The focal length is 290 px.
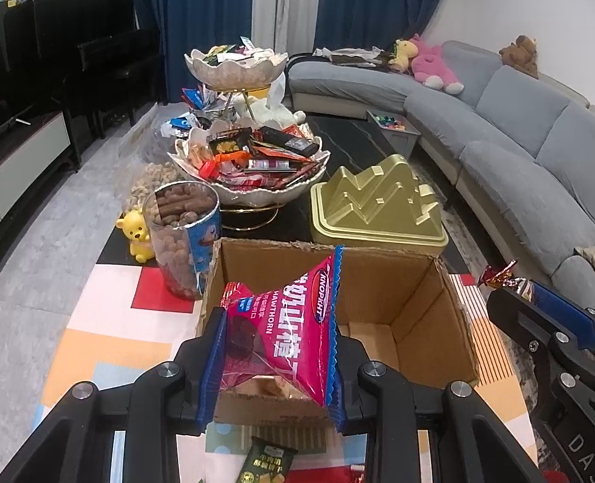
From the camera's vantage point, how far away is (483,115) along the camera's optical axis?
1.56 metres

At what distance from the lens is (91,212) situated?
1085 mm

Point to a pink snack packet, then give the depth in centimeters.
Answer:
[288,341], 9.0 centimeters

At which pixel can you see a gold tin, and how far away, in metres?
(374, 212), 0.375 metres

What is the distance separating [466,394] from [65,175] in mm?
1885

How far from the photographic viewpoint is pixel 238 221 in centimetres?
51.7

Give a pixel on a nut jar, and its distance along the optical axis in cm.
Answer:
[183,240], 31.6 cm

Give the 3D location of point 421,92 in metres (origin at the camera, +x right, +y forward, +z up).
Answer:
(0.810, 1.588, 0.941)

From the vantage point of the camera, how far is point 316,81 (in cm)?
161.1

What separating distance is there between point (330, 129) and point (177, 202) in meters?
0.67

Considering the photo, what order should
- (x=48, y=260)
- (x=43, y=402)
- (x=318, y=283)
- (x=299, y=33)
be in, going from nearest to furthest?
(x=318, y=283)
(x=43, y=402)
(x=48, y=260)
(x=299, y=33)

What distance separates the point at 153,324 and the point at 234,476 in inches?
8.86

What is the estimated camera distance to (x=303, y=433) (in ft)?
0.92

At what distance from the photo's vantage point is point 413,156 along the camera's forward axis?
173.7 cm

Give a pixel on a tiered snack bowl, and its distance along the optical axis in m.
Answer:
[250,173], 0.452 m

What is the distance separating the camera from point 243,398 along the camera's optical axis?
0.571ft

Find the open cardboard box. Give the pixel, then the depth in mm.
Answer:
(413, 298), 334 mm

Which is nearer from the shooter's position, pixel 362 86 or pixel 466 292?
pixel 466 292

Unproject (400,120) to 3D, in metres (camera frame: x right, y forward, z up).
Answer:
(0.666, 1.678, 0.764)

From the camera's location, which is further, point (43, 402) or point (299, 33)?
point (299, 33)

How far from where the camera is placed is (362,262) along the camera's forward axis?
29.3 centimetres

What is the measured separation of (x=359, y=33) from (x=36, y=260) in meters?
2.74
